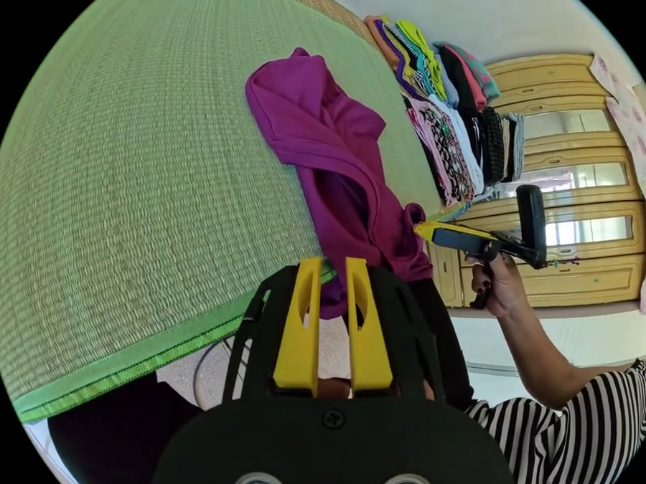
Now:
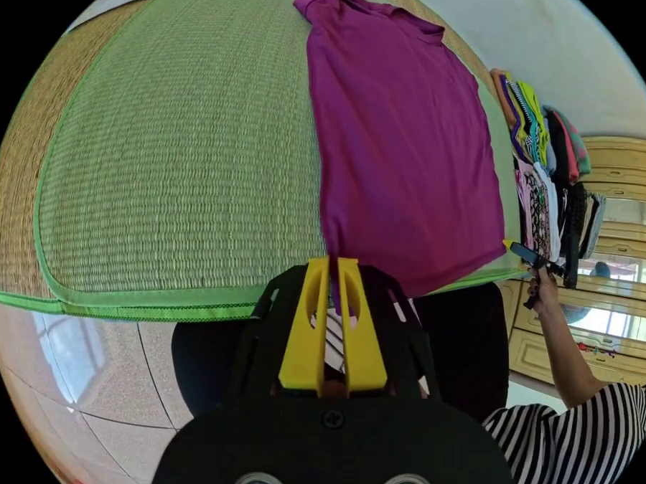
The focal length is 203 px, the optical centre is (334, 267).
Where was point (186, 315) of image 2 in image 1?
moved
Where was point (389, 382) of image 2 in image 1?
on the gripper
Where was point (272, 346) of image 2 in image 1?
on the gripper
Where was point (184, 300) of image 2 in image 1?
moved
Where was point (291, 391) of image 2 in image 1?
on the gripper
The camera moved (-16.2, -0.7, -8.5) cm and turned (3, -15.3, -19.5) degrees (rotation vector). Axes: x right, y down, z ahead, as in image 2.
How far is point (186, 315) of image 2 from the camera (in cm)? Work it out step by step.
Same point in image 1: it moved, so can't triangulate
Estimated depth ≈ 17.1 cm
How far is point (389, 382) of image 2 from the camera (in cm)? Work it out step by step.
Same point in image 1: it moves with the camera, so can't triangulate
Estimated depth ≈ 6.2 cm
